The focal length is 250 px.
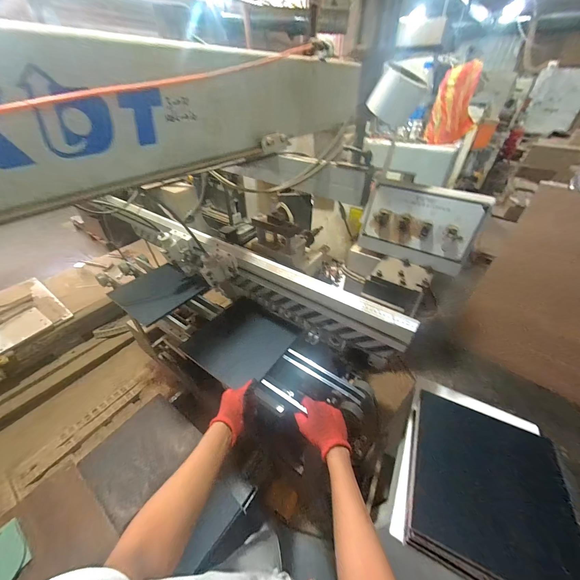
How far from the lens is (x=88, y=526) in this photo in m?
0.871

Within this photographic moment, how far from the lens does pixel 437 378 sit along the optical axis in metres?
1.853

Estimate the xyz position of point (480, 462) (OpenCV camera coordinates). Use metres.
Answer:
(0.406, 0.369, 0.527)

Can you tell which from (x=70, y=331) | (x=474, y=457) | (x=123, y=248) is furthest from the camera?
(x=123, y=248)

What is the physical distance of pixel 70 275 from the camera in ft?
6.198

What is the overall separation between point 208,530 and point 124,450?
1.713 feet

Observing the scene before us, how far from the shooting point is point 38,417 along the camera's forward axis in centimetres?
145.4

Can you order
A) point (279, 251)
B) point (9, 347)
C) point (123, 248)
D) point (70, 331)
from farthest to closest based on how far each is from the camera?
point (123, 248) > point (70, 331) > point (9, 347) > point (279, 251)

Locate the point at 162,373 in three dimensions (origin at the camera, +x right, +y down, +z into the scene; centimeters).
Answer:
(-81.2, 53.4, 157.5)

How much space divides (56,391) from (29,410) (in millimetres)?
141

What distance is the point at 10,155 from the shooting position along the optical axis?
0.335 meters

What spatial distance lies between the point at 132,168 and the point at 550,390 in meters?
2.338

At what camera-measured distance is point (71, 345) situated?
5.390 feet

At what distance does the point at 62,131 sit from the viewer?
0.363 meters

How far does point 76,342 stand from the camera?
1.657 meters

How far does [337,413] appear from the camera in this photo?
0.570 metres

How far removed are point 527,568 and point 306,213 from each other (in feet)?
5.965

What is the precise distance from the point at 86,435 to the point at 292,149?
69.41 inches

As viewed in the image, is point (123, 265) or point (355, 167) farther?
point (123, 265)

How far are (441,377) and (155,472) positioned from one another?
6.164 ft

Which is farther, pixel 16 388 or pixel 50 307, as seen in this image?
pixel 50 307

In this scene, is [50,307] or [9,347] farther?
[50,307]

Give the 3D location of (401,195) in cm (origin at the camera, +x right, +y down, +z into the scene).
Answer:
(24.4, -20.5, 53.7)
